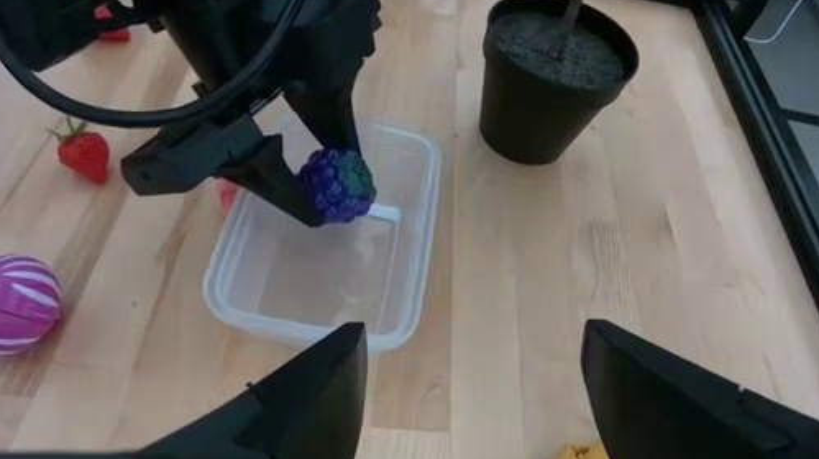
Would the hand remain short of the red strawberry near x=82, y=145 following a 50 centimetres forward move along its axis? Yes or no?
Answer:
no
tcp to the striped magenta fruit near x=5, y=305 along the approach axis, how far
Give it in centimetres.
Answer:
approximately 15.0 centimetres
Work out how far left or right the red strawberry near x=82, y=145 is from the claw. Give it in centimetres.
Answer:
left by 24.1 centimetres
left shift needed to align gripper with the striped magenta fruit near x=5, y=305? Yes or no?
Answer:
yes
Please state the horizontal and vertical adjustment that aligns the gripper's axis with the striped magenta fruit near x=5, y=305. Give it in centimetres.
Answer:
left by 22.8 centimetres, down by 6.7 centimetres
